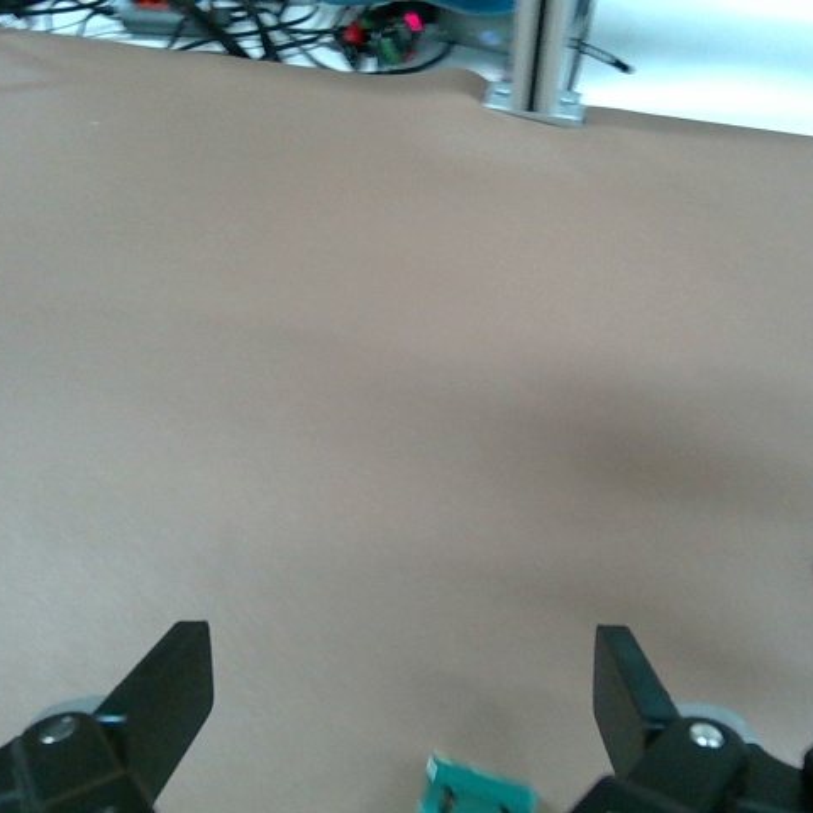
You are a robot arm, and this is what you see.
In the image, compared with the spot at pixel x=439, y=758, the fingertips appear higher.
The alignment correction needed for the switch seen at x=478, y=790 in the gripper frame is 2 cm to the right and 9 cm down.
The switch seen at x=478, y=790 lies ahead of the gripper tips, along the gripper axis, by 8 cm.
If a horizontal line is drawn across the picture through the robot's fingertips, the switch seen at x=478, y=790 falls below it.
